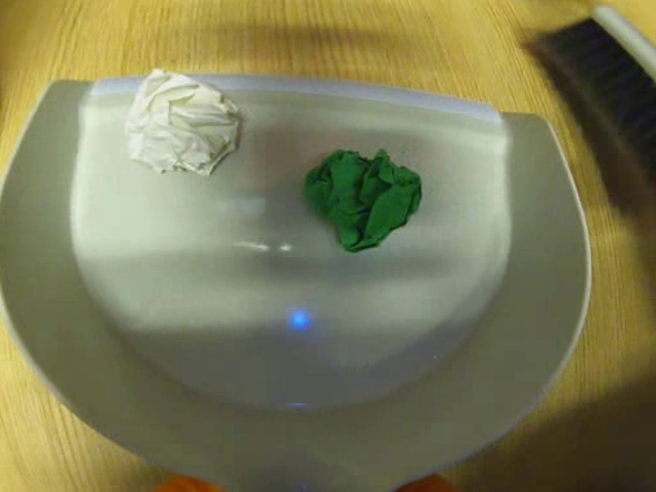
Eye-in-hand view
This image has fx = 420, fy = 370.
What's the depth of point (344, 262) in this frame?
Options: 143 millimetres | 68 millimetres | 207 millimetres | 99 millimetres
143 millimetres

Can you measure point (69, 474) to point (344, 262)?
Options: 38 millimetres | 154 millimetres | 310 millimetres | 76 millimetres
154 millimetres

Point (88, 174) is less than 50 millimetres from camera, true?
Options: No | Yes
No

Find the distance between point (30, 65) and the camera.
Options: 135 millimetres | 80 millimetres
135 millimetres

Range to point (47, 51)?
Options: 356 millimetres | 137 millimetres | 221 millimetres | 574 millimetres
137 millimetres

